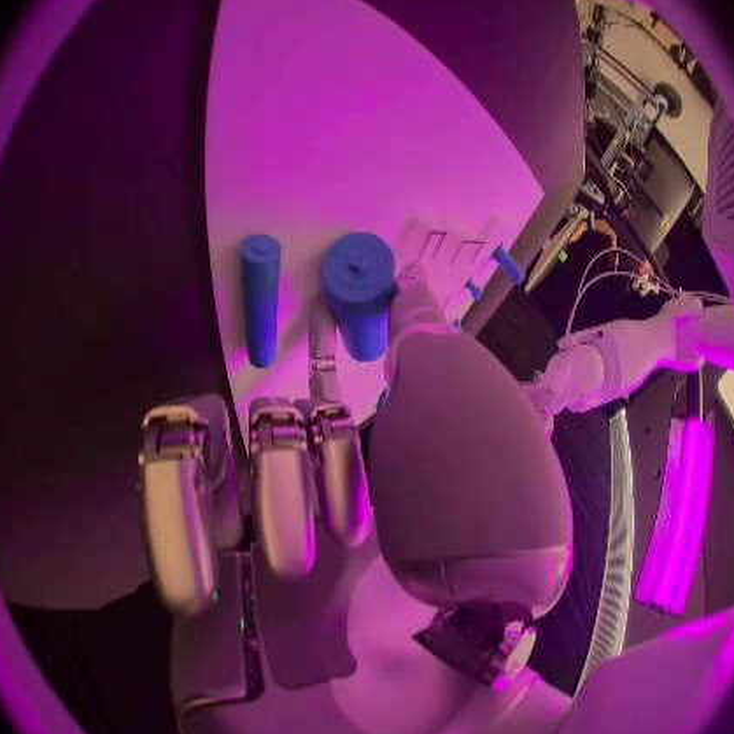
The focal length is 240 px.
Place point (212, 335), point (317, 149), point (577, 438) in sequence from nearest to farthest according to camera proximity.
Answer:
point (317, 149) → point (212, 335) → point (577, 438)

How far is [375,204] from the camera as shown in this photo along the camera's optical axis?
10.5 centimetres

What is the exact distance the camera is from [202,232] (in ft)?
0.211

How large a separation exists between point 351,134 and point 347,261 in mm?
43

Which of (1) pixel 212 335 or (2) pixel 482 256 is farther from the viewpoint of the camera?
(2) pixel 482 256

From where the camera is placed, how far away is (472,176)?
13.2cm

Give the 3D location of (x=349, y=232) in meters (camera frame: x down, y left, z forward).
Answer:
(-0.052, 0.008, 0.106)

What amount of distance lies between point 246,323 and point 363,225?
2.62 inches

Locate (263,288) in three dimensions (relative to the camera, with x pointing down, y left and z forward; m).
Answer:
(-0.023, 0.037, 0.078)

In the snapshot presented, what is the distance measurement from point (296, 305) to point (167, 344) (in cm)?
6.4

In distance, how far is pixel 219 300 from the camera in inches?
3.30

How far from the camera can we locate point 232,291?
0.086 m

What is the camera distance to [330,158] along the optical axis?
0.245ft

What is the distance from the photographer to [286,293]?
108 mm

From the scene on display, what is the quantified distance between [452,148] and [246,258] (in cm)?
11.6

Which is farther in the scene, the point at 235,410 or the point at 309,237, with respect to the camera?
the point at 235,410

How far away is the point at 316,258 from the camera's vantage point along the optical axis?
4.14 inches

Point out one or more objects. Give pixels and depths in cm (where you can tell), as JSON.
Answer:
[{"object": "blue rod", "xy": [258, 298], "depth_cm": 8.0}, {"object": "blue round peg", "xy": [359, 293]}]
